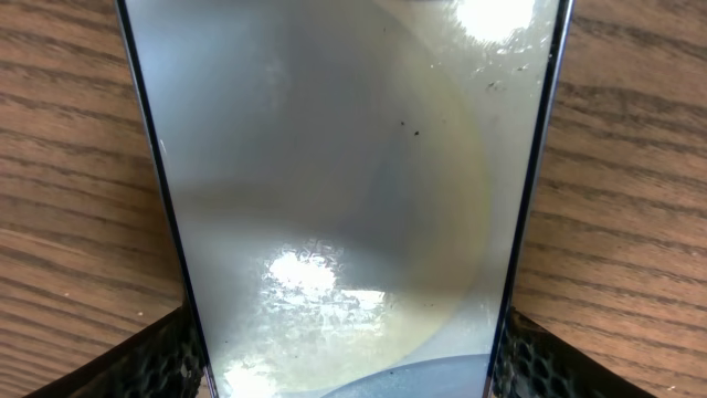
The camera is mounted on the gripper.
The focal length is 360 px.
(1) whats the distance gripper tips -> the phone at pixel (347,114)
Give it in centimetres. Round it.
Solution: about 6 centimetres
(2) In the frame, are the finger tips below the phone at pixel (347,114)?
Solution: yes
